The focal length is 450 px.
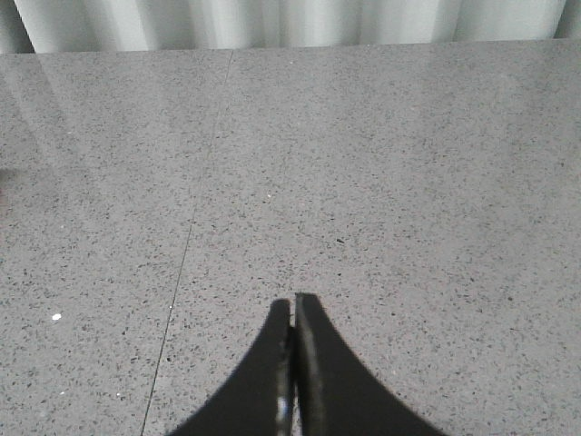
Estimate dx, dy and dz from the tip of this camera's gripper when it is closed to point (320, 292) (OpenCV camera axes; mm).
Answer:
(21, 29, 205)

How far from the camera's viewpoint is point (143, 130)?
1.588 ft

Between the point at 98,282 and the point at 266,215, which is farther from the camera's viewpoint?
the point at 266,215

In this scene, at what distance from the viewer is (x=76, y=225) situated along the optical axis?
1.245ft

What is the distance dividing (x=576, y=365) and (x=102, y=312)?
12.24 inches

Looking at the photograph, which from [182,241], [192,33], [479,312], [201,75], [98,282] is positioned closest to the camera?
[479,312]

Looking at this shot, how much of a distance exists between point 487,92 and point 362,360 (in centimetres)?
37.6

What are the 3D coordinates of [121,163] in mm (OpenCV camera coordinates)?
(-164, -44, 441)

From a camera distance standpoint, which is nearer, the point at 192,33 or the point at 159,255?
the point at 159,255

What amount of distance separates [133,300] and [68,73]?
39.9cm

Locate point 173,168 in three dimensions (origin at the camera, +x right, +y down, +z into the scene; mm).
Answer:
(-110, -38, 433)

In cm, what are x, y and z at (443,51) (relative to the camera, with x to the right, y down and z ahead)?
(20.7, -20.8, 59.9)

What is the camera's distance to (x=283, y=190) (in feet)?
1.326

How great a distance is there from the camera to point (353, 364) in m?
0.081

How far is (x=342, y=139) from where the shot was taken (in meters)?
0.459

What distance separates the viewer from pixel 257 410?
2.65 inches

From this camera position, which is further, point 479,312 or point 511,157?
point 511,157

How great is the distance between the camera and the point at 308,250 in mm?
351

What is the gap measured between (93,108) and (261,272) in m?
0.320

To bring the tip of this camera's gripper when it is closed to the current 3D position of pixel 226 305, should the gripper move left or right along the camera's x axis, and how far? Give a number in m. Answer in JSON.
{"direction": "left", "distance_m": 0.046}

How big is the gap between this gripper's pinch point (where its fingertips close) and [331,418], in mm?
52

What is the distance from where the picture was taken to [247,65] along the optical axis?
0.588 meters

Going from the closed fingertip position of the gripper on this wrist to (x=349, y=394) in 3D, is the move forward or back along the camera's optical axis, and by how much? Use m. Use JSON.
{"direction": "back", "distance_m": 0.046}

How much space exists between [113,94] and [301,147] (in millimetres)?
254

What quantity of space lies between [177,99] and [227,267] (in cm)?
26.9

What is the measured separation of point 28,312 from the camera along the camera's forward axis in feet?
1.044

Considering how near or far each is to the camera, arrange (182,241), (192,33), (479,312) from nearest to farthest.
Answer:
(479,312)
(182,241)
(192,33)
